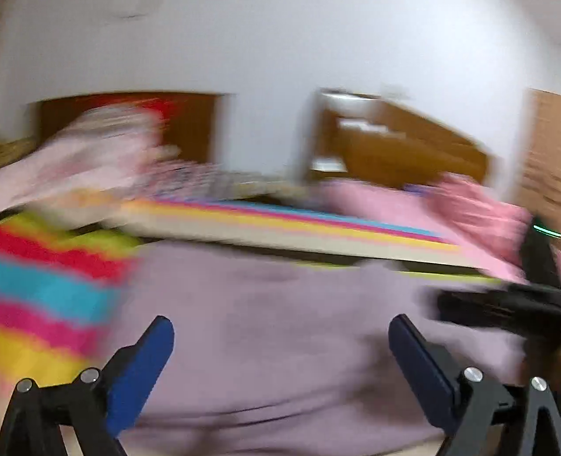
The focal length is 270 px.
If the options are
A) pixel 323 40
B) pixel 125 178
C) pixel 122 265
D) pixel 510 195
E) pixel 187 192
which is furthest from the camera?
pixel 510 195

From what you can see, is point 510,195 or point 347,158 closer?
point 347,158

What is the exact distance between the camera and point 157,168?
1.400 m

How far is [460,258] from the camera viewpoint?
0.591 meters

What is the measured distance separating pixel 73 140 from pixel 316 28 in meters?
1.600

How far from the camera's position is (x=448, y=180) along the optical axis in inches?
55.27

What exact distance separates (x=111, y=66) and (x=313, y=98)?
136.3cm

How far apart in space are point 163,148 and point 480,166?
2.517m

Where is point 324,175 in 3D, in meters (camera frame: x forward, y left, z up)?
(1.694, -0.280, 0.338)

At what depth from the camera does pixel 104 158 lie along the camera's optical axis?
3.308ft

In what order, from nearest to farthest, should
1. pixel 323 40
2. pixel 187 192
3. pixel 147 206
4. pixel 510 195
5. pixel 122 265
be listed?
pixel 122 265 → pixel 147 206 → pixel 187 192 → pixel 323 40 → pixel 510 195

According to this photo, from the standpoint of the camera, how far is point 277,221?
1.828 ft

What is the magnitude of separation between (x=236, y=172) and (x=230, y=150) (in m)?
0.150

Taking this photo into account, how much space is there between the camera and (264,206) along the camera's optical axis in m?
0.624

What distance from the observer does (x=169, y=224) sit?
0.447 m

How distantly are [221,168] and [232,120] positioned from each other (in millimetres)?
323

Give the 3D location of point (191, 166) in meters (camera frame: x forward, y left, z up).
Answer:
(1.565, 0.540, 0.380)

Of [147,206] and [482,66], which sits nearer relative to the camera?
[147,206]

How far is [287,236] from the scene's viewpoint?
1.640ft

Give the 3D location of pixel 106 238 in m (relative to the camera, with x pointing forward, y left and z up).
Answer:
(0.342, 0.258, -0.012)

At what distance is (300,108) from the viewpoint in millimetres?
1644

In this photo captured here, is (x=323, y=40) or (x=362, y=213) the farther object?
(x=323, y=40)

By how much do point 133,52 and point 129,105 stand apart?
45.9 cm
